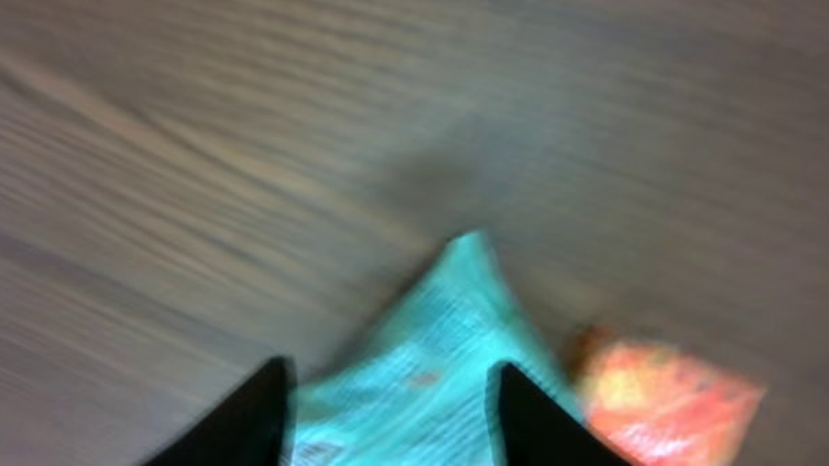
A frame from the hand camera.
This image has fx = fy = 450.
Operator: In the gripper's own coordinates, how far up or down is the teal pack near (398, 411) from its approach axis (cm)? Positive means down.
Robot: 7
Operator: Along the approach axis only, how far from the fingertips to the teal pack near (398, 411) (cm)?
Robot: 6
